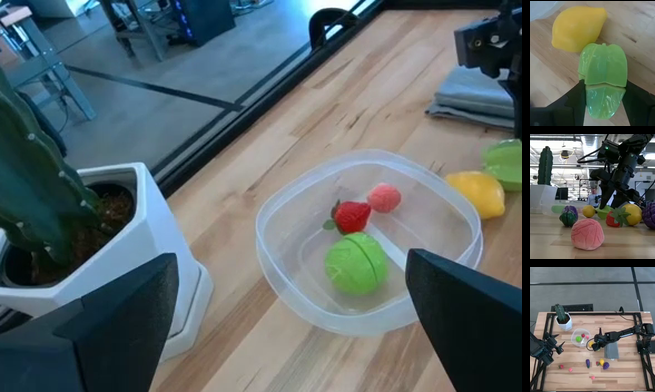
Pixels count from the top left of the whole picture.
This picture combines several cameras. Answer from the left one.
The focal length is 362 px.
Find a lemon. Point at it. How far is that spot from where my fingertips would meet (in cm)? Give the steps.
Where the fingertips would meet: pixel (291, 267), depth ≈ 11.0 cm
Lemon: pixel (477, 191), depth ≈ 32.3 cm
Ahead = object depth − fingertip depth = 32.3 − 11.0 = 21.3 cm
Right of the fingertips ≈ 18.8 cm
Down from the fingertips ≈ -3.0 cm
Distance = √(ahead² + right² + down²) = √(21.3² + 18.8² + (-3.0)²) = 28.6 cm
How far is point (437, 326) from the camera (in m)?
0.091
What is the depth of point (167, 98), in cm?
296.6
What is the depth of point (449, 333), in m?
0.085
